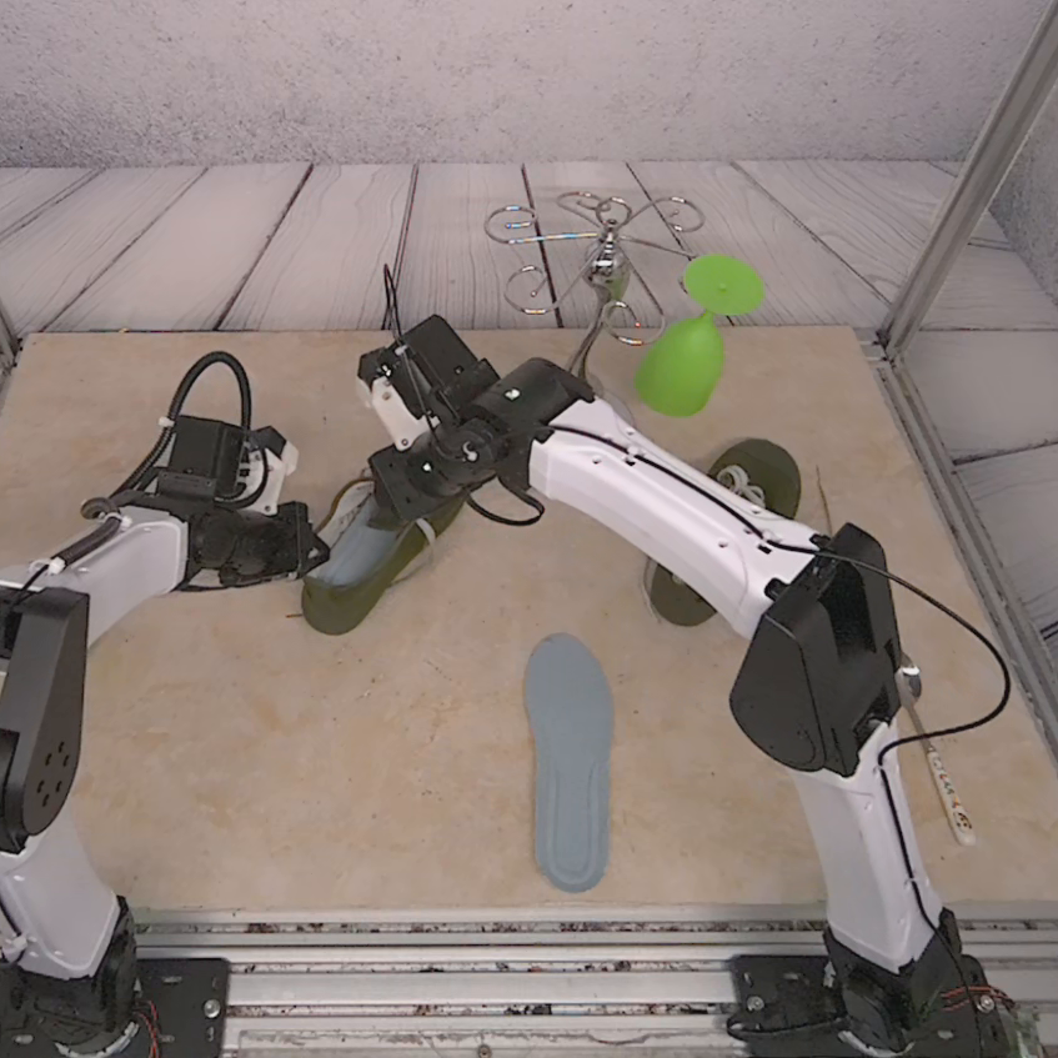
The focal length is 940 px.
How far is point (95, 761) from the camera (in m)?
0.886
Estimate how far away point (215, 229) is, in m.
1.142
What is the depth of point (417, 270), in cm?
119.8
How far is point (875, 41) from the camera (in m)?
0.970
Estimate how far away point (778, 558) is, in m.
0.538
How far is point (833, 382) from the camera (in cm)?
120.9
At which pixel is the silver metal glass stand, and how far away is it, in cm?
(591, 250), 92.6 cm
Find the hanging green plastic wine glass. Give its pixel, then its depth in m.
(680, 365), 0.960 m
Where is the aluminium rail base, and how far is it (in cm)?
(417, 992), 76.3 cm
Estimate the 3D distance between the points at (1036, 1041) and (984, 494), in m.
0.573
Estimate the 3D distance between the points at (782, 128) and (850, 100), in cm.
7.1
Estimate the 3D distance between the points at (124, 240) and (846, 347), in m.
0.936
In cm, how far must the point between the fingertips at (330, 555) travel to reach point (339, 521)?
3.8
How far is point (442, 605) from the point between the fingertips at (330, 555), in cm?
13.3
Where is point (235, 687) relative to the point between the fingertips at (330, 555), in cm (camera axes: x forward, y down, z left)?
-2.1, 12.7, 9.2
